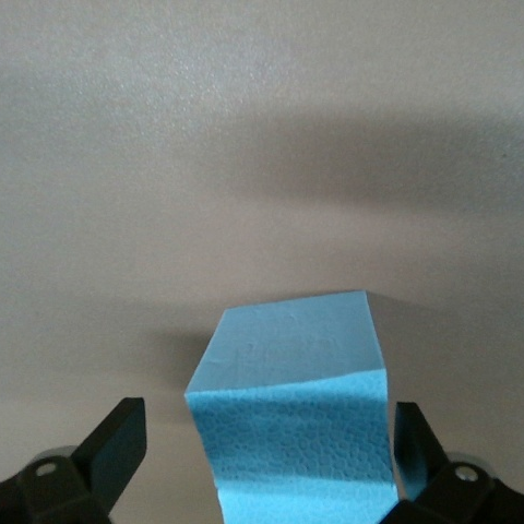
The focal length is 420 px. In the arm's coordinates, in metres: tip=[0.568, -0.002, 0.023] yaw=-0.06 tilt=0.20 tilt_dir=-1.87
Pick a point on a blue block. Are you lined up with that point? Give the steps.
Blue block: at (287, 397)
Spot straight below the gripper: (270, 426)
Offset right in the image ≈ 0.010 m
Offset up in the image ≈ 0.036 m
Image right, in the arm's axes = (cos(yaw), sin(yaw)) = (cos(-0.06), sin(-0.06)) = (0.998, -0.060)
Image up, in the arm's axes = (-sin(yaw), cos(yaw)) = (0.060, 0.998)
Move = offset right × image right + offset up × image up = 0.010 × (0.998, -0.060) + 0.036 × (0.060, 0.998) = (0.012, 0.035) m
Target = tip + move = (0.568, -0.002) + (0.012, 0.035) = (0.580, 0.033) m
Length of the move = √(0.012² + 0.035²) = 0.037 m
Lined up (within 0.02 m)? 0.037 ≥ 0.02, so no
